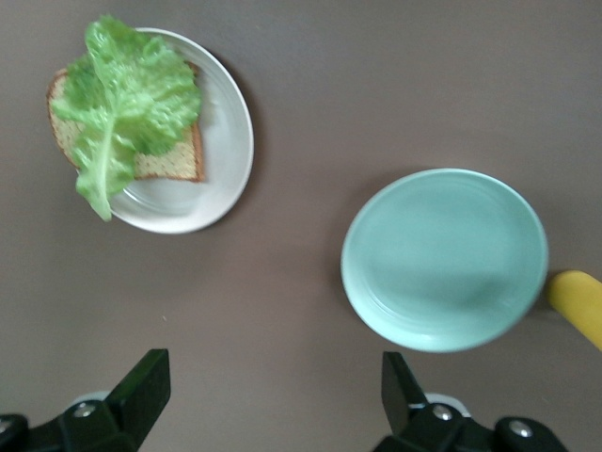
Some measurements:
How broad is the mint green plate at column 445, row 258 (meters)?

0.201 meters

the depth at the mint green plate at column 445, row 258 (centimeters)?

38.4 centimeters

